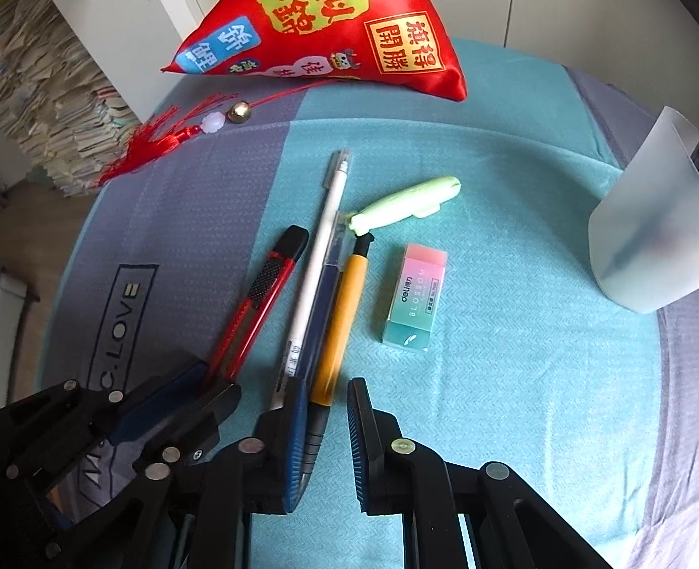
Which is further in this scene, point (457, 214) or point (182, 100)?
point (182, 100)

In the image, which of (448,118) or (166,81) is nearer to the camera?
(448,118)

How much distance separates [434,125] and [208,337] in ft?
0.611

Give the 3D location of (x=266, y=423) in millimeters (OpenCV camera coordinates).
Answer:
(-26, 44, 89)

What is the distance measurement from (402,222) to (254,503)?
0.454 ft

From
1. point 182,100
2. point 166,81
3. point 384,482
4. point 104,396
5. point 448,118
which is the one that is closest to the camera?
point 384,482

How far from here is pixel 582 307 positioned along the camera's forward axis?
0.130m

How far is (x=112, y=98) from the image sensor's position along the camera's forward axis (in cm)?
55.0

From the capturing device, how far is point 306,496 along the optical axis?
11.1 cm

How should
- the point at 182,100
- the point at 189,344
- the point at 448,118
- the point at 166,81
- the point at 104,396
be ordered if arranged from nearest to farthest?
the point at 104,396 < the point at 189,344 < the point at 448,118 < the point at 182,100 < the point at 166,81

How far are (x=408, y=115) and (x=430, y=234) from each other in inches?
3.80

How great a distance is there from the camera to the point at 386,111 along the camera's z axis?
190mm

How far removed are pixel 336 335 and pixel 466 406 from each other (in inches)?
2.58

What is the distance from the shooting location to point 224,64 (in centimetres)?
16.1

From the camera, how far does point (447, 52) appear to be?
0.535 feet

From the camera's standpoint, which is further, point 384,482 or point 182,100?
point 182,100

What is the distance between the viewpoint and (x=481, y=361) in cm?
12.7

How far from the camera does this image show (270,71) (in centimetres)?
18.1

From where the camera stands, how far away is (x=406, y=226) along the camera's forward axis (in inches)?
6.11

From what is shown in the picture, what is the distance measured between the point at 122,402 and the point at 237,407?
54 mm

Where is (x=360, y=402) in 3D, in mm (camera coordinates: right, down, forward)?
(4, 39, 99)

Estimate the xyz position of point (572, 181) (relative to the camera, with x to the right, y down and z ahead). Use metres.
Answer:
(0.147, -0.070, 0.157)

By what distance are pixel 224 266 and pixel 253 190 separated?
0.167 feet
